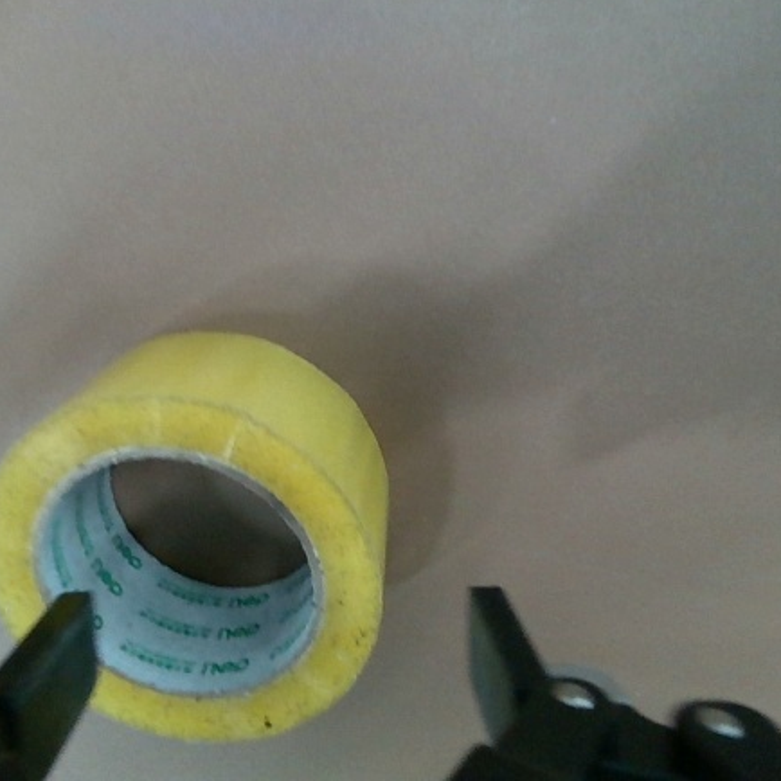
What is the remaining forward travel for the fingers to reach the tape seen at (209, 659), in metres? 0.021 metres.
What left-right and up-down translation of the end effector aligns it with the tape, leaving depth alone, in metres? Left: 0.022 metres; down: 0.026 metres.
